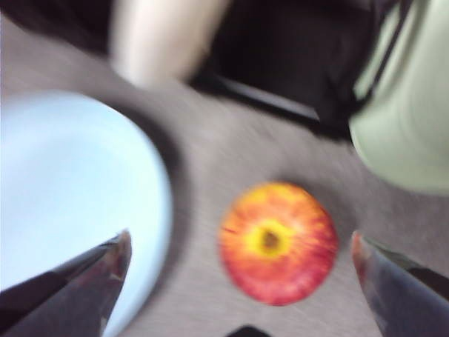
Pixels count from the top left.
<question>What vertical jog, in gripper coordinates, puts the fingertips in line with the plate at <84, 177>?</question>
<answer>It's 0.027 metres down in the gripper's frame.</answer>
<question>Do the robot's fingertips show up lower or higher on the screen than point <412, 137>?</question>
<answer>The robot's fingertips are lower in the photo.</answer>
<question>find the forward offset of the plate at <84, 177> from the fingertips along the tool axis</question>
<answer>Still 0.140 metres.</answer>
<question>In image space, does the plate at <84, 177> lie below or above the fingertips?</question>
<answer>The plate at <84, 177> appears above the fingertips in the photo.</answer>
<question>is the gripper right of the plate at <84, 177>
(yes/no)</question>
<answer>yes</answer>
